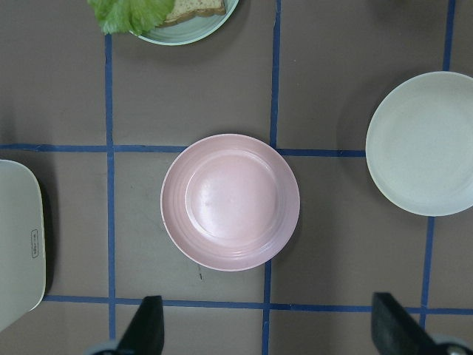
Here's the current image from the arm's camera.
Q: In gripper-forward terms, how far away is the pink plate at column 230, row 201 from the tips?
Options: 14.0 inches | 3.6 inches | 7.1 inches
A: 14.0 inches
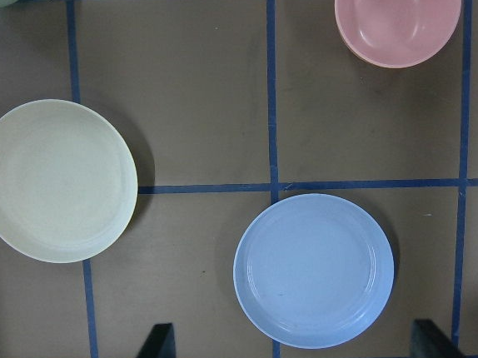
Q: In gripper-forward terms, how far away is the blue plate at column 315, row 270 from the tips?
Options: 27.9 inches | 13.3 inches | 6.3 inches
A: 13.3 inches
